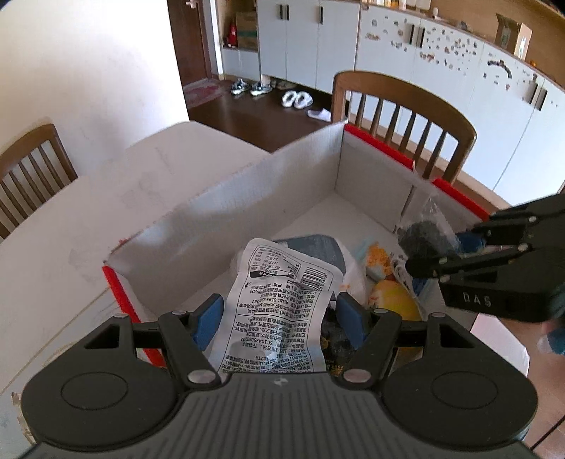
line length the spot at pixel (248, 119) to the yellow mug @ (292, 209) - not in this picture
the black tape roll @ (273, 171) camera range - not in the image
white table position in the image - (71, 230)
depth at the spot at pixel (186, 235) - 8.5 inches
